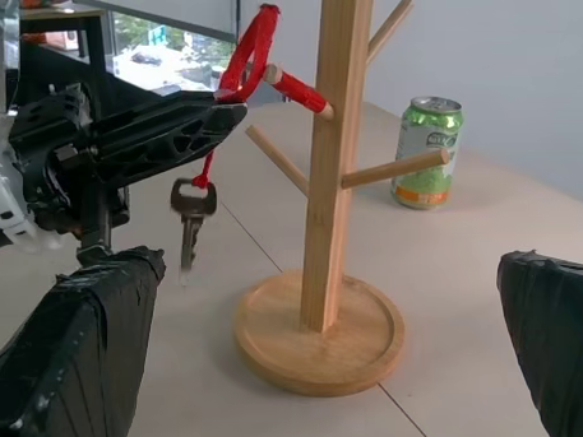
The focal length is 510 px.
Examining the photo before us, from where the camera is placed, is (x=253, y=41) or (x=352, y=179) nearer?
(x=253, y=41)

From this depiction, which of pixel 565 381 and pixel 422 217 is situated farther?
pixel 422 217

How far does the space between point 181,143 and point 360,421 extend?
0.655ft

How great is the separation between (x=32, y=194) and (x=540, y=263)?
209mm

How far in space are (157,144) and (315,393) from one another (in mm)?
186

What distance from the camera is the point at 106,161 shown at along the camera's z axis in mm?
233

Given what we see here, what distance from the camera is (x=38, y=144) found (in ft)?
0.742

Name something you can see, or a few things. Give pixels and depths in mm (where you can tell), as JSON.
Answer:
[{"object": "silver key", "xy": [190, 205]}, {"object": "angled peg", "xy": [295, 89], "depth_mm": 256}]

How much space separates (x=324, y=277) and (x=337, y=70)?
0.436ft

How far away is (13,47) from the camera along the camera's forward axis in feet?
0.659

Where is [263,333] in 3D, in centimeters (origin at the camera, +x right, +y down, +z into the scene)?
(-2.0, 8.1, 35.3)

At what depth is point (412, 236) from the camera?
20.10 inches

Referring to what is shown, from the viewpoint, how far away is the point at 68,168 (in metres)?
0.231

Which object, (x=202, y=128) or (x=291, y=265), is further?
(x=291, y=265)

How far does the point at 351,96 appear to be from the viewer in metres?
0.284

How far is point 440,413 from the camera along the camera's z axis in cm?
31.7

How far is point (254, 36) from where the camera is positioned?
231mm

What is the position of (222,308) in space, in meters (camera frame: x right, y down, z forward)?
(-0.054, 0.072, 0.395)
